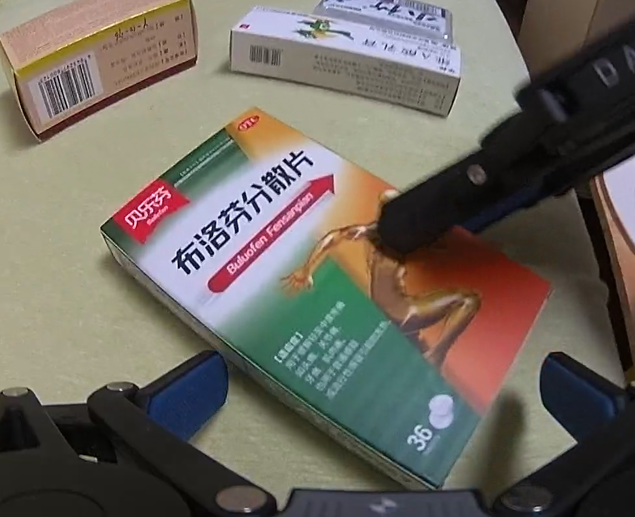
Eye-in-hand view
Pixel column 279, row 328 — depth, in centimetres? 15
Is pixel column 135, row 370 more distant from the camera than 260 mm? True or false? False
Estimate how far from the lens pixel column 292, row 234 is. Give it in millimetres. 166
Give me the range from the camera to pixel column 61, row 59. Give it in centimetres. 21
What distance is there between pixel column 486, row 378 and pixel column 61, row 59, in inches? 9
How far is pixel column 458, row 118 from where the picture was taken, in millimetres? 257
